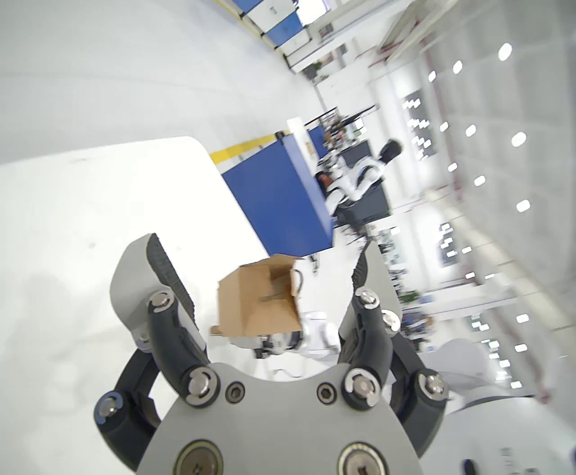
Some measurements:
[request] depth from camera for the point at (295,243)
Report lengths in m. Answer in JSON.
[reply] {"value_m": 1.22}
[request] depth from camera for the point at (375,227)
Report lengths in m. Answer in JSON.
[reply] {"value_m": 7.69}
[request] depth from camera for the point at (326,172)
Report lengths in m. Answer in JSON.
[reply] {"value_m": 2.44}
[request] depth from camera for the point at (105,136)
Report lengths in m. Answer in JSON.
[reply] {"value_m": 1.10}
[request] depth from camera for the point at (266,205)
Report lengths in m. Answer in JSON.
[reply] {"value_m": 1.14}
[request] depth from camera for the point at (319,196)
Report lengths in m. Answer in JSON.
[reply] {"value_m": 1.31}
